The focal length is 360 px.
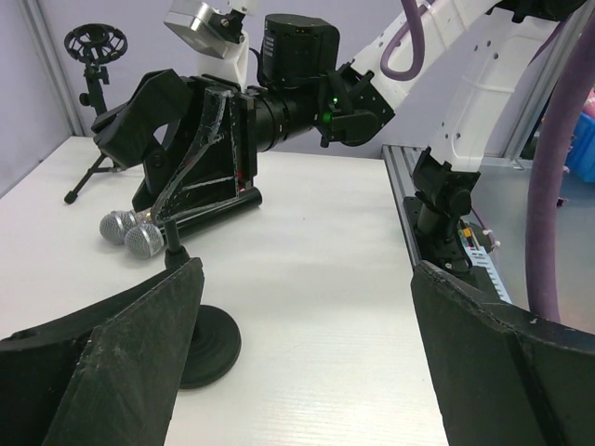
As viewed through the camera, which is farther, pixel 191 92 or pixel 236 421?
pixel 236 421

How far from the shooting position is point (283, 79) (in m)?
0.34

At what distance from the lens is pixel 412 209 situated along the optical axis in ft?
2.15

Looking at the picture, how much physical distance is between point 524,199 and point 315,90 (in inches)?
22.36

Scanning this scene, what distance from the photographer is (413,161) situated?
81.1cm

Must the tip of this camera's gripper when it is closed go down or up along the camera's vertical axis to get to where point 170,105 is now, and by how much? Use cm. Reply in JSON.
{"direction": "up", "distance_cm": 10.6}

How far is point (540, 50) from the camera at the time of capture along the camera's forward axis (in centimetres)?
41.1

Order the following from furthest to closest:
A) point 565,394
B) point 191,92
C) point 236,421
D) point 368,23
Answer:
point 368,23 > point 236,421 > point 191,92 > point 565,394

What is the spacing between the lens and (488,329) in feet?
0.28

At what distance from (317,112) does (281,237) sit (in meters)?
0.26

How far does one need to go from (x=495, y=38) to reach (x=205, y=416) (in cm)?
52.2

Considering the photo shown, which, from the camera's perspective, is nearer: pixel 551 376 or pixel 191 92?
pixel 551 376

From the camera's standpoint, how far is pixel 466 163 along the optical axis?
1.620ft

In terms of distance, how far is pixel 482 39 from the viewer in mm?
424

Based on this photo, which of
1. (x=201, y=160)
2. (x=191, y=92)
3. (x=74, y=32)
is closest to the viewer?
(x=191, y=92)

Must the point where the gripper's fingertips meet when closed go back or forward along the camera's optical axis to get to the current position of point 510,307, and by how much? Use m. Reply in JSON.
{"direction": "back", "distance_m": 0.055}

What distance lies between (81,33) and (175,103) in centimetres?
49.5

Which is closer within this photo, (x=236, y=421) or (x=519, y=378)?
(x=519, y=378)

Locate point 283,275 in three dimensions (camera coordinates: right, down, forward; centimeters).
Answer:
(-2.8, 7.6, 53.2)

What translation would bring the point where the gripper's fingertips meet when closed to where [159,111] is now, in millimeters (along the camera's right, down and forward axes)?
(-104, -100, 112)

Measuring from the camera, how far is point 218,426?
14.59 inches

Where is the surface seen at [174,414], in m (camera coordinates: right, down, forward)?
(-0.133, 0.200, 0.376)

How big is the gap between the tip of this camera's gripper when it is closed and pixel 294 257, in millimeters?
413

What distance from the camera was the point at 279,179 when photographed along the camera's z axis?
2.379 ft

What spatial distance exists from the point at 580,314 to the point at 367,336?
12.28 inches

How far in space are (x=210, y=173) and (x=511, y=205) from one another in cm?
62.4

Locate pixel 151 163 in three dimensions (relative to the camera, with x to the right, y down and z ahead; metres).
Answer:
(-0.117, -0.047, 0.279)
